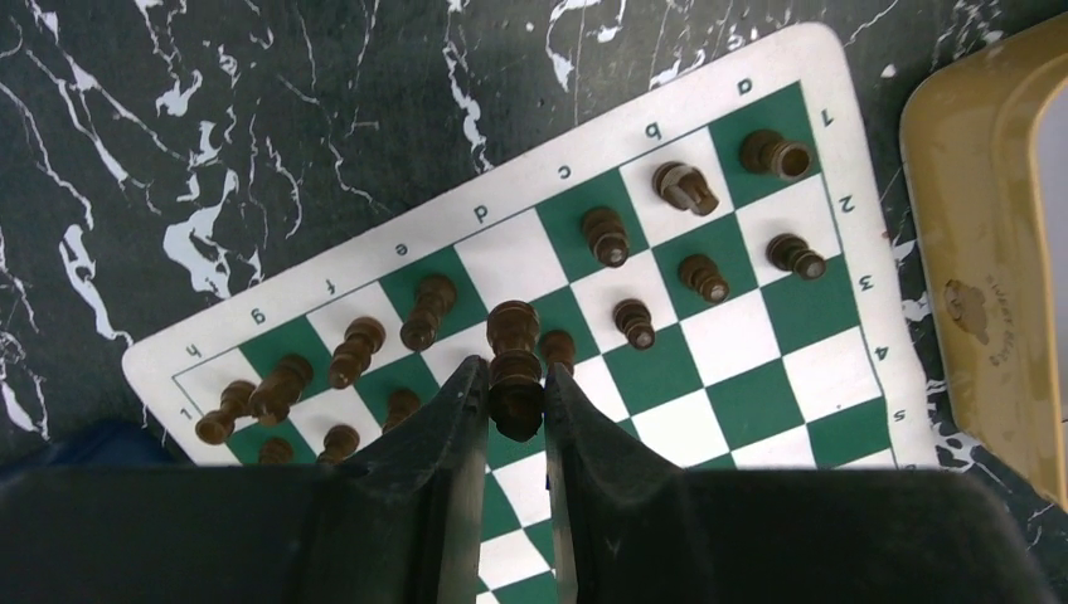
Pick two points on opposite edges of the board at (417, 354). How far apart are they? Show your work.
Physical size ≈ 33.9 cm
Edge pixels: (159, 418), (887, 240)
Size in pixels = sqrt((887 - 159)^2 + (418 - 240)^2) = 749 px
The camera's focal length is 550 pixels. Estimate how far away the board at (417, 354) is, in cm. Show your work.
Depth = focal length * physical size / size in pixels = 550 * 33.9 / 749 = 24.9 cm
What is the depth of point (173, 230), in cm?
22.6
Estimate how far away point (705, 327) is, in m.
0.241
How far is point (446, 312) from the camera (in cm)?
22.8
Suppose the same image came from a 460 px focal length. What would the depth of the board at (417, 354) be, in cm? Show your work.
Depth = focal length * physical size / size in pixels = 460 * 33.9 / 749 = 20.8 cm
